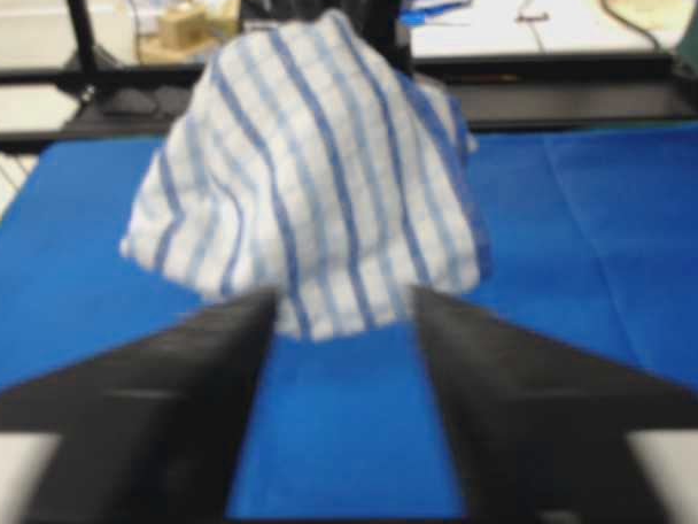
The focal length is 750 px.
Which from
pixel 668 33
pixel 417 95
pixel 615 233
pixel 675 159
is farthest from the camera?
pixel 668 33

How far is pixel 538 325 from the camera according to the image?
0.524 metres

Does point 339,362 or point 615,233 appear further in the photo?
point 615,233

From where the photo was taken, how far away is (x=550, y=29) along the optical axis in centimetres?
111.0

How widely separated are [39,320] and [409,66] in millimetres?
401

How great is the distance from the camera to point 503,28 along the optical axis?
1115 mm

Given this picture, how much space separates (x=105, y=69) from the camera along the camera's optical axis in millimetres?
866

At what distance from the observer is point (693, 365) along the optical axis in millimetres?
487

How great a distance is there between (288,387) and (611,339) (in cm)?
22.1

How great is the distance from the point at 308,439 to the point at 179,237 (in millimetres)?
193

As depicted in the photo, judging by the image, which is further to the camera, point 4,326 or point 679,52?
point 679,52

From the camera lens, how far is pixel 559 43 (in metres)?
1.063

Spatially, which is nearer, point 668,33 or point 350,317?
point 350,317

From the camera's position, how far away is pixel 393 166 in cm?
28.5

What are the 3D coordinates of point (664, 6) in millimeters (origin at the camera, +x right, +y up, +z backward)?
(507, 411, -1204)

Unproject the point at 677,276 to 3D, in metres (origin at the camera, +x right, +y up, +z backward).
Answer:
(0.247, -0.011, -0.560)

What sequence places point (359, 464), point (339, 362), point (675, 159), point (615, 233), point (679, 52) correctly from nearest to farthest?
point (359, 464) < point (339, 362) < point (615, 233) < point (675, 159) < point (679, 52)

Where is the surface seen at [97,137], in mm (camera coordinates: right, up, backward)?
(-257, 127, -761)

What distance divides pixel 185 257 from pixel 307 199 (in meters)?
0.063

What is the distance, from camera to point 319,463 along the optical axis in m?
0.435

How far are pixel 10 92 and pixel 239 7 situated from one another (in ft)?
5.939

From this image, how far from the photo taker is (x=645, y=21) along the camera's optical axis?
1.146 metres

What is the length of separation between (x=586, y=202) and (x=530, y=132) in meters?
0.132
